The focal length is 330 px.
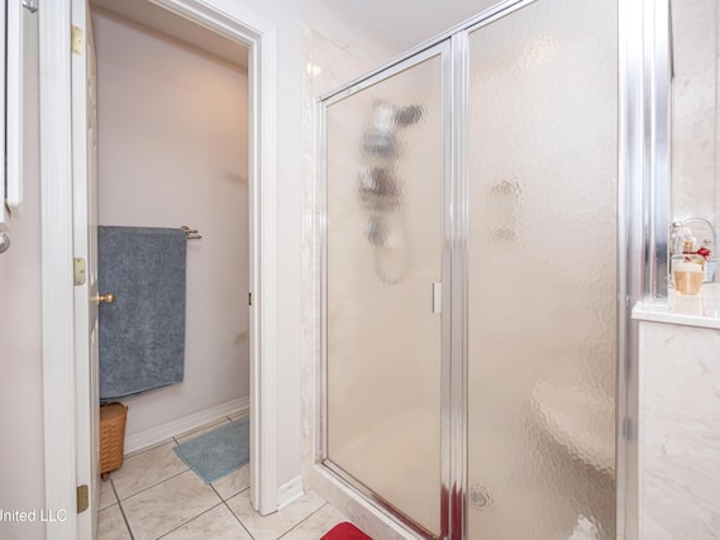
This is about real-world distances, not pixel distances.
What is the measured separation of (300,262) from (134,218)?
1.17 m

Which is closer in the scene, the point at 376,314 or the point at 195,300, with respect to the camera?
the point at 376,314

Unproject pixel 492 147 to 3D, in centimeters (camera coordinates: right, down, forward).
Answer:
(43, -40, 107)

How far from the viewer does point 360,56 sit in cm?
190

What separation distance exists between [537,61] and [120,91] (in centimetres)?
221

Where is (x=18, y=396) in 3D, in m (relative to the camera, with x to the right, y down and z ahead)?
(-1.04, 0.38, 1.01)

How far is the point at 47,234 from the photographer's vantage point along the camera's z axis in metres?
1.05

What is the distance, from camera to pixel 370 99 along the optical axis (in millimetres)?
1467

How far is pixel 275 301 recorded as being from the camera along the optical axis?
1535 mm

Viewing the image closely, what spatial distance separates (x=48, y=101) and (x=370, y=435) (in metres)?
1.70

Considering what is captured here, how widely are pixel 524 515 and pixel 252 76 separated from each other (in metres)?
1.98

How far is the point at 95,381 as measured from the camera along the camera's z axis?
1.40m

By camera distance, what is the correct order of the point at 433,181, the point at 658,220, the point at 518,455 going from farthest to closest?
the point at 433,181 → the point at 518,455 → the point at 658,220

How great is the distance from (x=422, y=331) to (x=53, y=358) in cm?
124

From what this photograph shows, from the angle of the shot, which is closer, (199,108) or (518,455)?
(518,455)

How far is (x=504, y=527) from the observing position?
1.08 m

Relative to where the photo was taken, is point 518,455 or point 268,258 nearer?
point 518,455

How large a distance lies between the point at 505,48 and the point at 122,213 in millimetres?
2127

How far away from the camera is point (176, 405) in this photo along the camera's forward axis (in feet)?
7.26

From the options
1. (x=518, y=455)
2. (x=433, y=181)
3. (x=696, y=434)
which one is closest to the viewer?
(x=696, y=434)

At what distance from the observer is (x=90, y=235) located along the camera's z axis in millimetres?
1249

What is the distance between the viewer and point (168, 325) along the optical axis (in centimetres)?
209

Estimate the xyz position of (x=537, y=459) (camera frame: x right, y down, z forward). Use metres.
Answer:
(0.54, 0.57, 1.00)
